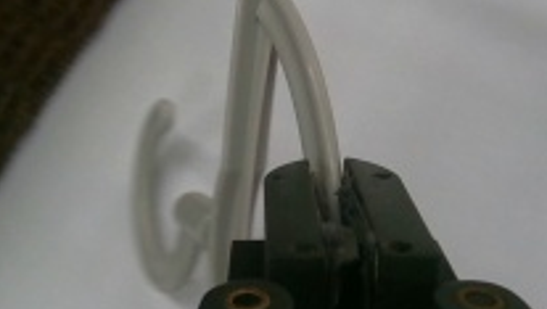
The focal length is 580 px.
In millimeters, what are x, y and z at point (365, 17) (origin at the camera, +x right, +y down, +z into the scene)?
(33, -49, 208)

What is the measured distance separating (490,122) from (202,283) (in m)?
0.110

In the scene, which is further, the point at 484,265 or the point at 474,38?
the point at 474,38

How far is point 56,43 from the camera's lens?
0.778 feet

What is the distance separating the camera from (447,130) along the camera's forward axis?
0.184m

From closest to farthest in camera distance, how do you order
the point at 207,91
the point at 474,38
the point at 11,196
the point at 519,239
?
the point at 519,239, the point at 474,38, the point at 207,91, the point at 11,196

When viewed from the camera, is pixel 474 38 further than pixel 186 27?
No

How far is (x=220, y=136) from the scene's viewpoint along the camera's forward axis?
215 millimetres

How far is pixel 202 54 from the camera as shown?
0.230 m

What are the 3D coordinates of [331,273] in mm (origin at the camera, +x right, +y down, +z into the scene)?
(8, 17, 83)

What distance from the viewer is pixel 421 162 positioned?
184 millimetres

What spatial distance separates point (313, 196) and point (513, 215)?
0.306ft

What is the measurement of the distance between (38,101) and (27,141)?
0.019 m

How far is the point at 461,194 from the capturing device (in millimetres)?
176

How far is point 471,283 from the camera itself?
76 millimetres

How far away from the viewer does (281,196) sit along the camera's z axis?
102mm

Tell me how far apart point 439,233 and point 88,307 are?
0.428 ft

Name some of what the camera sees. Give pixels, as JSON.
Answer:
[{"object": "hanger", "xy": [302, 69]}]
